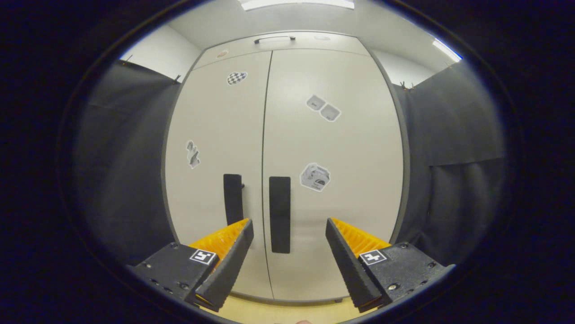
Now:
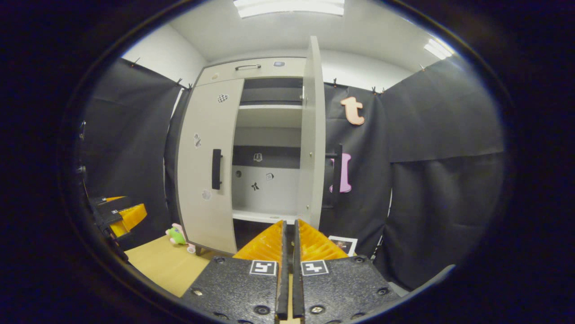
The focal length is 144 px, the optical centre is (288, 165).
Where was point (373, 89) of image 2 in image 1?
[402, 84]
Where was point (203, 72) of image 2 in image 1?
[203, 54]
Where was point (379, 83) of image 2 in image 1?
[405, 78]
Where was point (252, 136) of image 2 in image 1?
hidden
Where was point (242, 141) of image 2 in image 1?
hidden
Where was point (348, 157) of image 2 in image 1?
hidden
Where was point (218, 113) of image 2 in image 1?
[229, 101]
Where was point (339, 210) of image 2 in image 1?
hidden
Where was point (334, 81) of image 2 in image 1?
hidden
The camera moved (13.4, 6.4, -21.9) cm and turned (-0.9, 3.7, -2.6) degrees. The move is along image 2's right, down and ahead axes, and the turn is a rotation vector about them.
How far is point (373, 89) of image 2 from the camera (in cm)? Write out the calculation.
In image 1: (402, 84)
Lens distortion: too large to triangulate
Estimated depth ≈ 99.7 cm
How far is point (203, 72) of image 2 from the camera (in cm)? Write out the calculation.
In image 1: (203, 54)
Lens distortion: too large to triangulate
Estimated depth ≈ 46.0 cm
